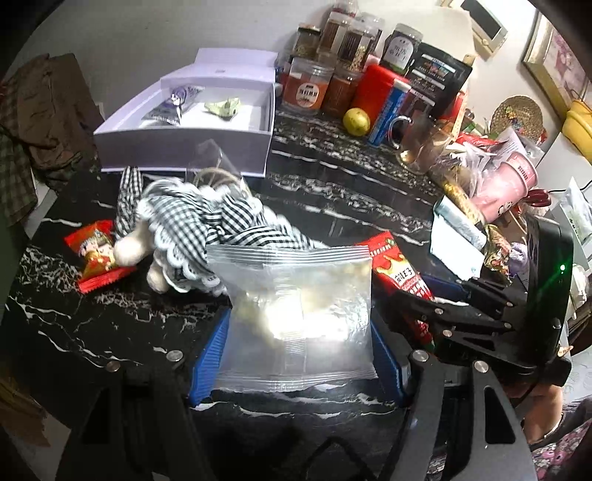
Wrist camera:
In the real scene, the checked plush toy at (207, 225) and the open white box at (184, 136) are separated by 14 cm, point to point.
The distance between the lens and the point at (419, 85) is 34 cm.
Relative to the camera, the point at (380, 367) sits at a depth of 8 cm.
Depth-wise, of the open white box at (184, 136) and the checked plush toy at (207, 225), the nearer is the checked plush toy.
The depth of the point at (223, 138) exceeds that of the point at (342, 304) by 9 cm.
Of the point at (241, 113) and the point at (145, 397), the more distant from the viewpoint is the point at (241, 113).
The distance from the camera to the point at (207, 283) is 13 cm.
